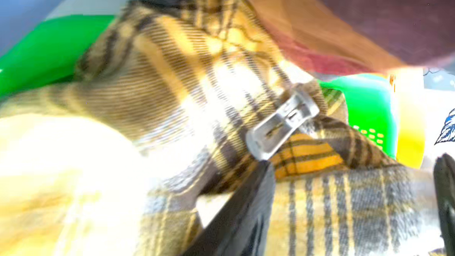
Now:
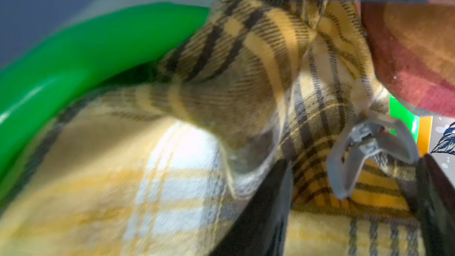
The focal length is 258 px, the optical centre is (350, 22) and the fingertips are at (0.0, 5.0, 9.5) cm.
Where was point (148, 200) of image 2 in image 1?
[87, 191]
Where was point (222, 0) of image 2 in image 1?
[121, 9]
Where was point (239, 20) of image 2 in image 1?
[131, 24]
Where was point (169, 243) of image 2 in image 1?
[109, 226]
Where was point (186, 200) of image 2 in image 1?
[126, 191]
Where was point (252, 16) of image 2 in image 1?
[143, 21]
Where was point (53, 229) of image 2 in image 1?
out of view
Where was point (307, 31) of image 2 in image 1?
[202, 36]
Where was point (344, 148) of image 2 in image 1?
[271, 125]
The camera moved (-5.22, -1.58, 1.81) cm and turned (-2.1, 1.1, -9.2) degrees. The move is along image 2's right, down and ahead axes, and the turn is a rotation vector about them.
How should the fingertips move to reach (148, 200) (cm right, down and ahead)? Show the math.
In image 1: (87, 191)
Lens distortion: small
Corrected for the turn = (87, 191) rotated by (2.1, -1.1, 9.2) degrees = (59, 137)
Shift in x = 59 - 148 = -89 px
Pixels from centre = 59 - 350 = -291 px
Depth = (focal length * move right - pixels from centre * move ahead) / shift = (258 * (-5.22) - (-291) * 1.81) / (-89) = (-1346.76 - (-526.71)) / (-89) = -820.05 / (-89) = 9.2 cm
Right of the camera ~ -7.3 cm
Down from the camera ~ 6.0 cm
From the fingertips = (right, down, depth) - fingertips = (-7.3, 6.0, 9.2) - (0.0, 5.0, 9.5) = (-7.3, 1.0, -0.3) cm
Would closing now pinch that exact spot? no
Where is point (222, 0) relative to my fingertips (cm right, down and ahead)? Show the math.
In image 1: (121, 9)
Lens distortion: small
Corrected for the turn = (121, 9) rotated by (2.1, -1.1, 9.2) degrees = (117, -38)
Shift in x = 117 - 222 = -105 px
Pixels from centre = 117 - 350 = -233 px
Depth = (focal length * move right - pixels from centre * move ahead) / shift = (258 * (-5.22) - (-233) * 1.81) / (-105) = (-1346.76 - (-421.73)) / (-105) = -925.03 / (-105) = 8.8 cm
Right of the camera = (x - centre x) * depth / focal length = (222 - 350) * 8.8 / 258 = -4.4 cm
Down from the camera = (y - centre y) * depth / focal length = (0 - 22) * 8.8 / 258 = -0.8 cm
From the fingertips = (right, down, depth) - fingertips = (-4.4, -0.8, 8.8) - (0.0, 5.0, 9.5) = (-4.4, -5.8, -0.7) cm
Would closing now pinch that exact spot? no
